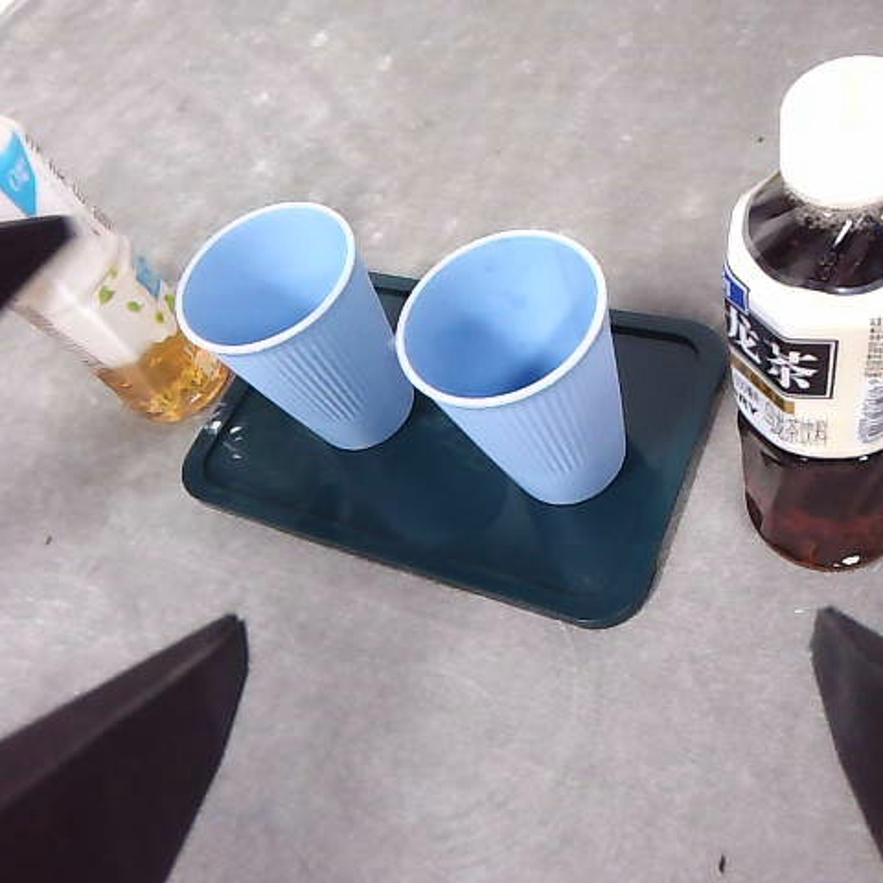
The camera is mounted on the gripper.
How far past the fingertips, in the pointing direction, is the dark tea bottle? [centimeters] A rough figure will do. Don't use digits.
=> ten centimetres
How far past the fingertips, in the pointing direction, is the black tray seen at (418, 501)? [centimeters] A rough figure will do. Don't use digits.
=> twenty-six centimetres
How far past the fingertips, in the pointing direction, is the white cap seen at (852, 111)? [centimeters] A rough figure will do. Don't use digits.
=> ten centimetres
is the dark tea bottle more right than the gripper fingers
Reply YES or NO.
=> YES
